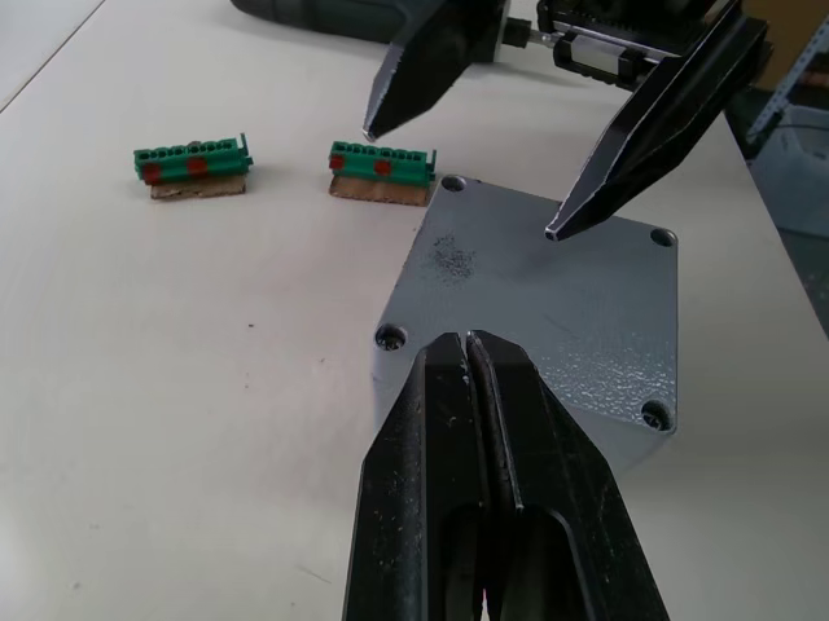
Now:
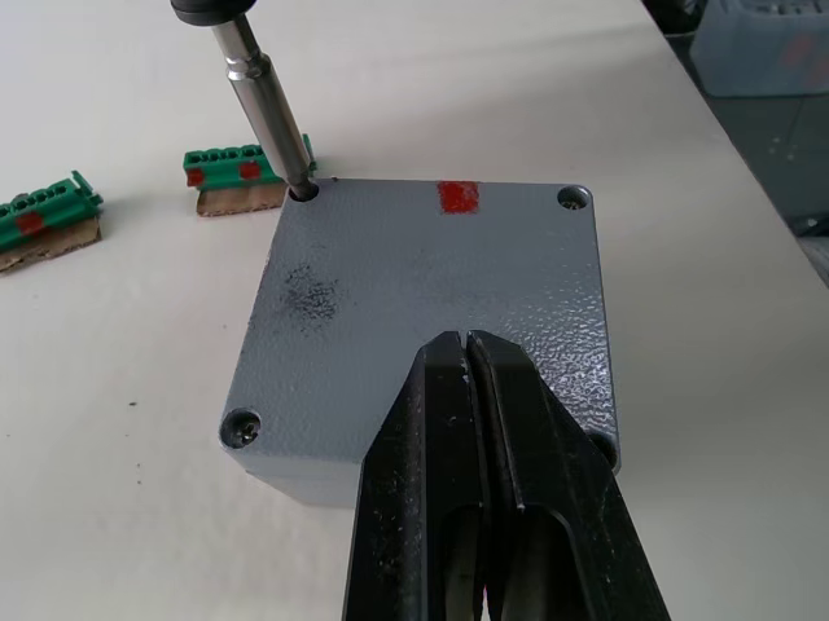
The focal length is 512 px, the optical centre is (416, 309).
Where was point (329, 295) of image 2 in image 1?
[467, 261]
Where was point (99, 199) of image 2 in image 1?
[251, 161]
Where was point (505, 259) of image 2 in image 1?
[606, 266]
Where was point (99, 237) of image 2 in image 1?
[243, 191]
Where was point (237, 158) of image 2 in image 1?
[375, 155]
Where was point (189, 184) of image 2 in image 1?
[330, 166]
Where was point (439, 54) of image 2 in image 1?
[548, 117]
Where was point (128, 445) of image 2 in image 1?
[244, 355]
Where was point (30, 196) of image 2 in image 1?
[202, 144]
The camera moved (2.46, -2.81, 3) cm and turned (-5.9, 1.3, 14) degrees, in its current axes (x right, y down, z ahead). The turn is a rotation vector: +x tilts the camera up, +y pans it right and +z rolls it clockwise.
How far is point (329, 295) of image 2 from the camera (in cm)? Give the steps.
Same point in image 1: (467, 261)
Lens distortion: small
Corrected for the turn = (467, 261) rotated by (5.9, -1.3, -14) degrees = (436, 198)
Parallax in x = 436 − 329 = 107 px
Pixels from centre = 436 − 416 = 20 px
Depth = (focal length × move right − pixels from centre × move ahead) ÷ parallax = (512 × 2.46 − 20 × 3) ÷ 107 = (1259.52 − 60) ÷ 107 = 1199.52 ÷ 107 = 11.2 cm
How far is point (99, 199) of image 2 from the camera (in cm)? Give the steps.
Same point in image 1: (251, 161)
Lens distortion: small
Corrected for the turn = (251, 161) rotated by (5.9, -1.3, -14) degrees = (194, 149)
Parallax in x = 194 − 99 = 95 px
Pixels from centre = 194 − 416 = -222 px
Depth = (focal length × move right − pixels from centre × move ahead) ÷ parallax = (512 × 2.46 − (-222) × 3) ÷ 95 = (1259.52 − (-666)) ÷ 95 = 1925.52 ÷ 95 = 20.3 cm
